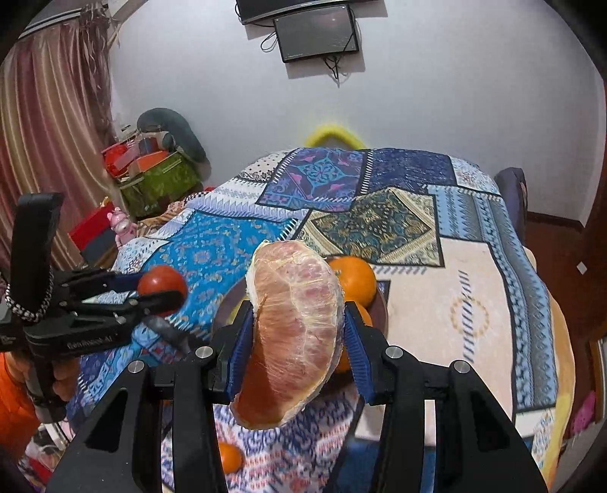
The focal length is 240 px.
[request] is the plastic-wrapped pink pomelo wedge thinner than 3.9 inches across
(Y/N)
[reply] Y
